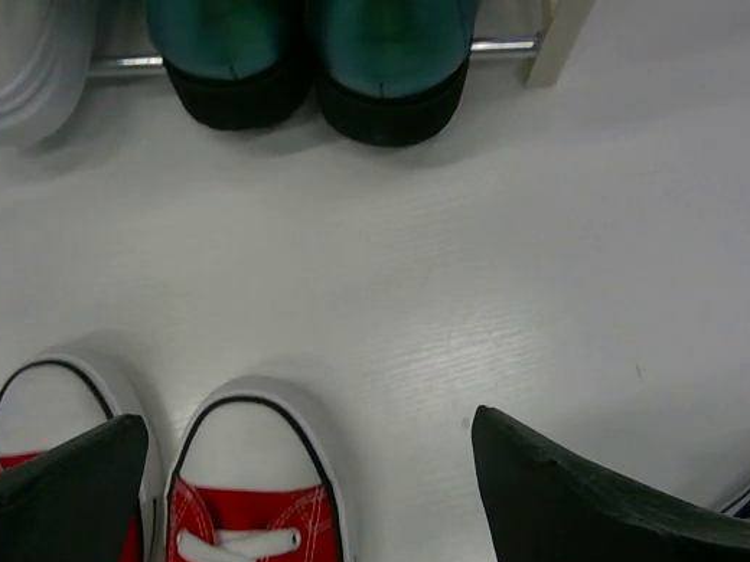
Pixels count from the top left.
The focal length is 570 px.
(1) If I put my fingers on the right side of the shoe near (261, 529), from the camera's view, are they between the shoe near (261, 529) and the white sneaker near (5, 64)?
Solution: No
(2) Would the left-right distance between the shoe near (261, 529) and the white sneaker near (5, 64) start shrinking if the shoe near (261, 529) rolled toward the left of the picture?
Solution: Yes
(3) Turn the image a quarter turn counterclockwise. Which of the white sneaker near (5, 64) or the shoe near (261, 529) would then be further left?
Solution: The white sneaker
